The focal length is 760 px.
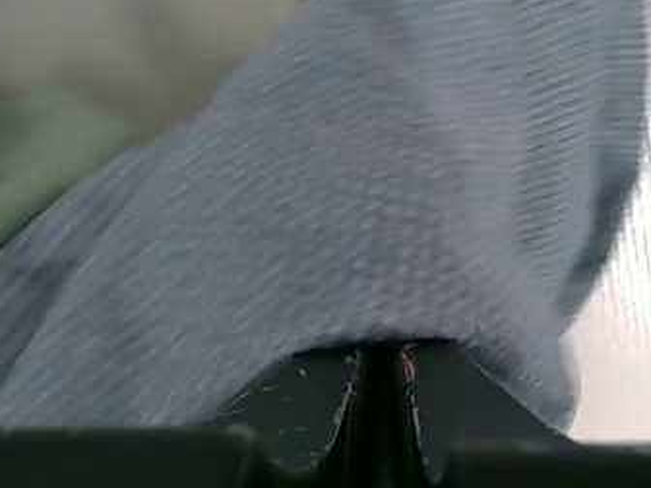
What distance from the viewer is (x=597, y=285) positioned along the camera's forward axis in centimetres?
24.7

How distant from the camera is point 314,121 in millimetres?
143

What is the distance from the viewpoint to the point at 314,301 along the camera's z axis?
0.373 feet

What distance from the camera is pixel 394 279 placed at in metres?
0.113

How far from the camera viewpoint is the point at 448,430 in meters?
0.078

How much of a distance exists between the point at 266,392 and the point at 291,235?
3.7 cm

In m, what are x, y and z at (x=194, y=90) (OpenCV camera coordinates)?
(-0.042, -0.050, 0.248)

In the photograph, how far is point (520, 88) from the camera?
6.97 inches

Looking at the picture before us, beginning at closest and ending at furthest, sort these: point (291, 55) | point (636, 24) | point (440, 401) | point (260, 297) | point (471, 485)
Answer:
point (471, 485) → point (440, 401) → point (260, 297) → point (291, 55) → point (636, 24)

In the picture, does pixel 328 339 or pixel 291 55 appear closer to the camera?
pixel 328 339

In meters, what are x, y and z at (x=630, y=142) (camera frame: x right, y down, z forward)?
(0.093, -0.031, 0.221)

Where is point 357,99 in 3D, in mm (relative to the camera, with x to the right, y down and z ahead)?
(6, -28, 146)

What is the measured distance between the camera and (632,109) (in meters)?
0.217

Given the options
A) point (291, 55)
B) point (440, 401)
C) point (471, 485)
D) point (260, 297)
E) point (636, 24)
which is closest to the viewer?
point (471, 485)

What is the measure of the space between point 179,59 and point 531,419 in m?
0.196

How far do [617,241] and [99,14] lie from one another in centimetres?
18.2

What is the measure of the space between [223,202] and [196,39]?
12.6 centimetres

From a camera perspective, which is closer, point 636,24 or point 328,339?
point 328,339

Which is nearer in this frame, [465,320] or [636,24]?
[465,320]

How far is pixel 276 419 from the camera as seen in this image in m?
0.083

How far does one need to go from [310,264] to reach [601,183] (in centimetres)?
13.4

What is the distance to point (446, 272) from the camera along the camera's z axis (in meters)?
0.114

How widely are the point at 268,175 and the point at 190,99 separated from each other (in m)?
0.123
